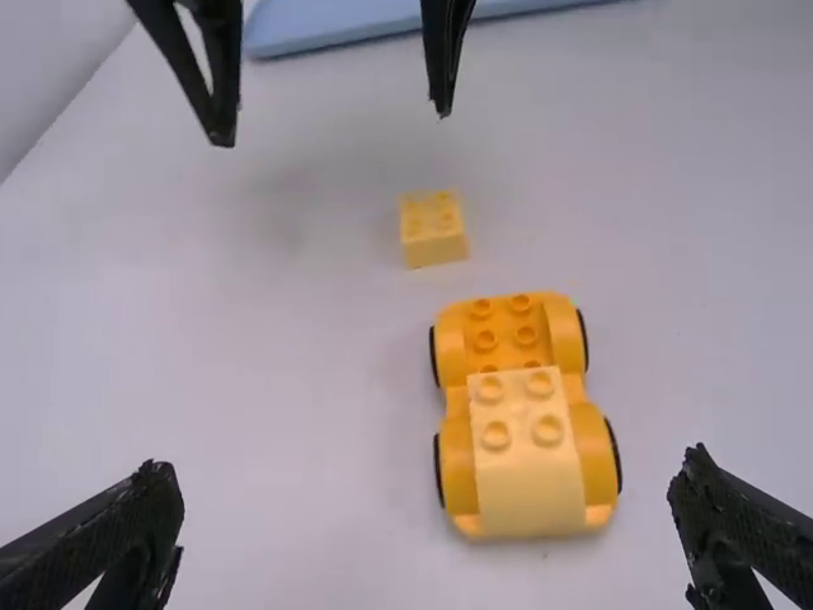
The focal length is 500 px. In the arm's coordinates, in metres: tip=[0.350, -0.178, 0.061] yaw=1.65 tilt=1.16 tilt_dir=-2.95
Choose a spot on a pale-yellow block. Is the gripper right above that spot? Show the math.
Pale-yellow block: at (527, 464)
Going straight down, the gripper lands at: (490, 585)
Offset right in the image: about 0.019 m
Offset up in the image: about 0.027 m
Image right, in the arm's axes = (cos(yaw), sin(yaw)) = (cos(1.65), sin(1.65)) = (-0.079, 0.997)
Image up, in the arm's axes = (-sin(yaw), cos(yaw)) = (-0.997, -0.079)
Move = offset right * image right + offset up * image up = 0.019 * (-0.079, 0.997) + 0.027 * (-0.997, -0.079) = (-0.028, 0.017) m
Goal = tip + move = (0.350, -0.178) + (-0.028, 0.017) = (0.322, -0.161) m
Distance to move = sqrt((-0.028)^2 + 0.017^2) = 0.033 m
Lined up (within 0.02 m)? 0.033 >= 0.02, so no
